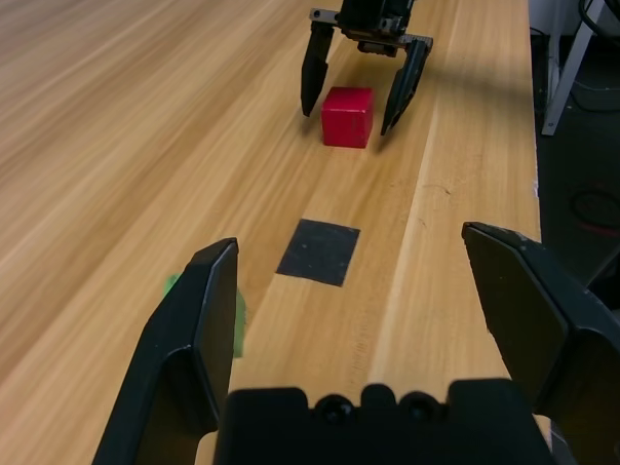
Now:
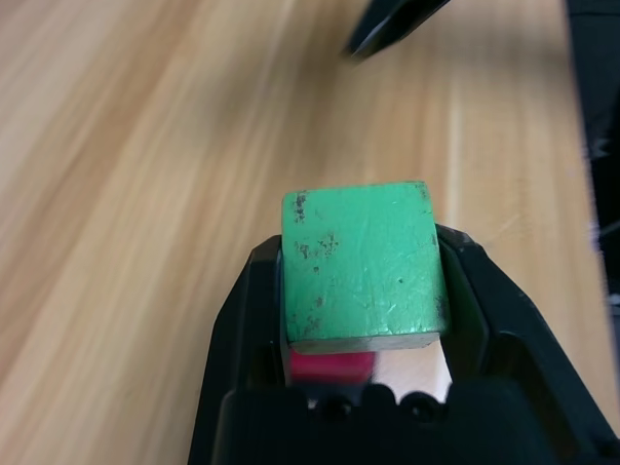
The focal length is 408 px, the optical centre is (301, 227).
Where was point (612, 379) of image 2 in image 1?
hidden
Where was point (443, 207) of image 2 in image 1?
[417, 170]
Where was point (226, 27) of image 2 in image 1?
[278, 77]
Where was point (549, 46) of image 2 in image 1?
[516, 80]
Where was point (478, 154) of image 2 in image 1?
[449, 141]
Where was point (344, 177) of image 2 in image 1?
[346, 153]
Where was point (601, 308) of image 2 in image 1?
[536, 230]
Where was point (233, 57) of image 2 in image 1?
[280, 92]
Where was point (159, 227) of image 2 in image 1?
[215, 179]
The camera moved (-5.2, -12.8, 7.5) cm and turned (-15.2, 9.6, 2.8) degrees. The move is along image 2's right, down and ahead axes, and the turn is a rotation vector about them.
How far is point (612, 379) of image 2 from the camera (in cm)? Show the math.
Same point in image 1: hidden, so can't triangulate
Depth ≈ 20.9 cm
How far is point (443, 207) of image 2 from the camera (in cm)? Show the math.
Same point in image 1: (417, 170)
Lens distortion: small
With the camera's turn undone = (417, 170) rotated by (15.2, -9.6, -2.8) degrees = (346, 52)
Disparity in y = 52 - 207 = -155 px
Pixels from centre = 52 - 227 = -175 px
Depth = (focal length · move down - pixels from centre · move ahead) / disparity = (408 · (-12.8) - (-175) · 7.5) / (-155) = (-5222.4 - (-1312.5)) / (-155) = -3909.9 / (-155) = 25.2 cm
